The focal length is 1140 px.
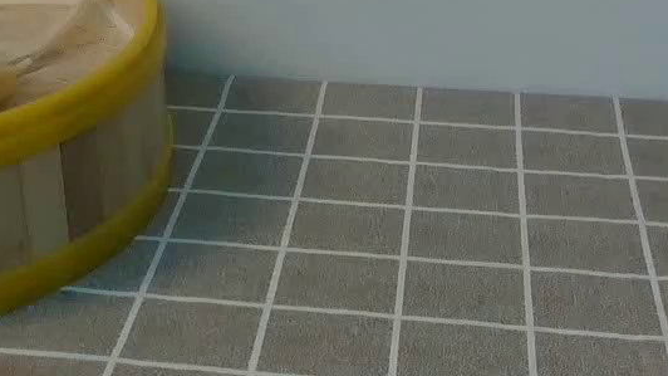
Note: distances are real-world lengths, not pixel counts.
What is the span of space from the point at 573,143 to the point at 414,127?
0.231 ft

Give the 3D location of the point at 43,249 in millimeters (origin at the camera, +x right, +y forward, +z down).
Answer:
(-103, 400, 22)

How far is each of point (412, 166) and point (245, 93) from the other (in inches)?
4.10

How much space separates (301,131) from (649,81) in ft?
0.588

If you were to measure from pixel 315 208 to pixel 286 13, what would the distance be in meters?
0.153

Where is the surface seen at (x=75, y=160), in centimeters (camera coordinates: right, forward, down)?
(-9.1, 40.0, -1.0)

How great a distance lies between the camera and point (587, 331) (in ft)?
1.280

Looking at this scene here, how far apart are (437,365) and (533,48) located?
244 millimetres

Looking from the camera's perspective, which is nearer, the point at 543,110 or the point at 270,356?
the point at 270,356

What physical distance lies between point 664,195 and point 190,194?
19.6 centimetres

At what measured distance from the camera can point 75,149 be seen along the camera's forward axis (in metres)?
0.399

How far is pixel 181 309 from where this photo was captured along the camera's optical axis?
390 millimetres

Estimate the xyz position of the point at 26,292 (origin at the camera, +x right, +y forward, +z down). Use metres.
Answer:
(-0.109, 0.400, 0.037)

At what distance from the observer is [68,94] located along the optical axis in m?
0.394

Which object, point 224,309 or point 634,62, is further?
point 634,62

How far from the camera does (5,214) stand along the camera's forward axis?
386mm

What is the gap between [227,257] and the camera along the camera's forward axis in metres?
0.422

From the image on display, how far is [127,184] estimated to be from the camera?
42.5cm

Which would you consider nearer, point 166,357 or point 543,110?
point 166,357

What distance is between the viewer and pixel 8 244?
0.390 m

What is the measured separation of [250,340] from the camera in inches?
14.77
